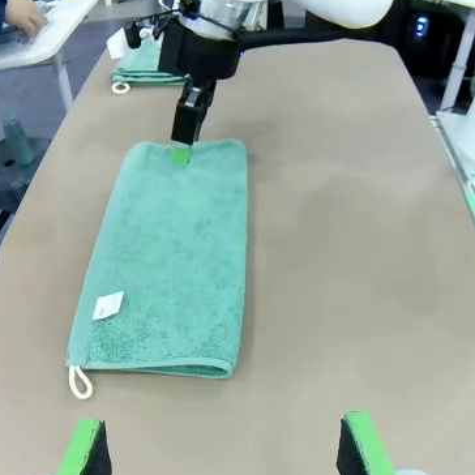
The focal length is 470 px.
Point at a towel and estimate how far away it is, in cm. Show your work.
Location: (167, 262)
Edge pixels: (91, 254), (245, 259)
Apparent size = √((245 − 91)² + (259 − 254)²) = 154 px
Physical size ≈ 17.5 cm
Distance = focal length × physical size ÷ apparent size = 470 × 17.5 ÷ 154 = 53.4 cm
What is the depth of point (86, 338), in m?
0.46
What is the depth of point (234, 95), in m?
0.72
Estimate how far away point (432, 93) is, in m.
2.39
